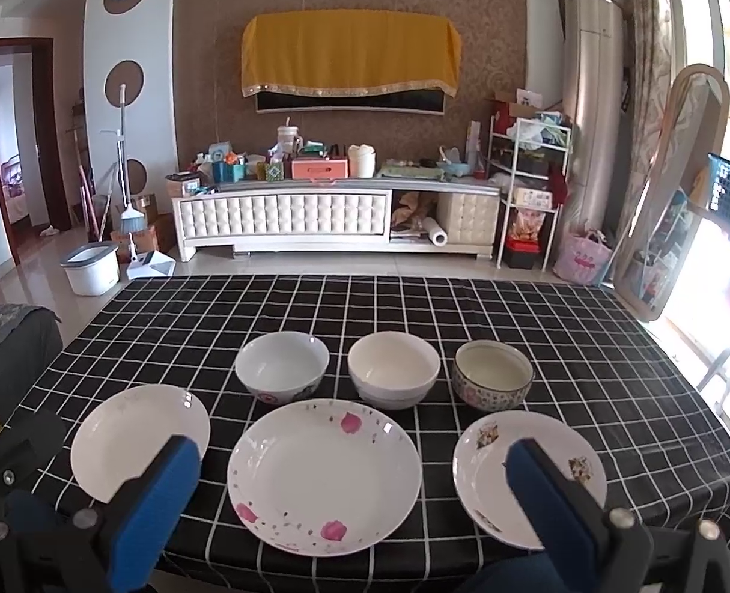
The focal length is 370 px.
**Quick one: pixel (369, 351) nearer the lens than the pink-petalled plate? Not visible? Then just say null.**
No

